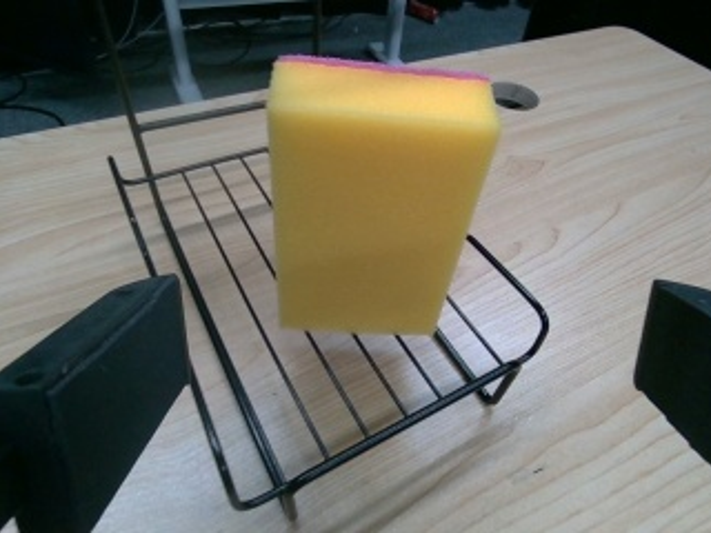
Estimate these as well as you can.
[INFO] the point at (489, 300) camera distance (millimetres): 279
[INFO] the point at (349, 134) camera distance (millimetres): 141
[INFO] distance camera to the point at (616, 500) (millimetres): 210
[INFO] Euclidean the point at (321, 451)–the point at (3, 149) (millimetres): 305
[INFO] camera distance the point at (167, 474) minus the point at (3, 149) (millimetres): -130
